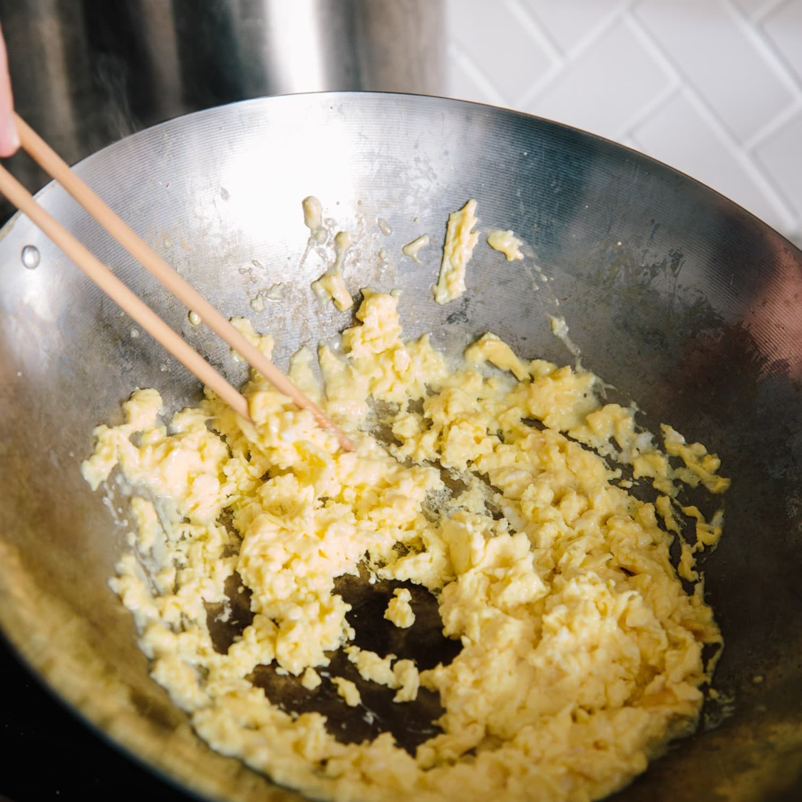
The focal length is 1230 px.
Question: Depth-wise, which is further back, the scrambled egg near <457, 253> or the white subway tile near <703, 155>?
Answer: the white subway tile

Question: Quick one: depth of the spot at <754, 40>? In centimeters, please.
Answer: 67.6 centimeters

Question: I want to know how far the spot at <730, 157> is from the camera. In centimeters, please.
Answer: 71.7 centimeters

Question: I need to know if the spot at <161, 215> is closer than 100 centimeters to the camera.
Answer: yes

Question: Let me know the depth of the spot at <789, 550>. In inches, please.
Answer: 21.2 inches

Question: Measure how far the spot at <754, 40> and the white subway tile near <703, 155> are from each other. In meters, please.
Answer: 0.073 meters

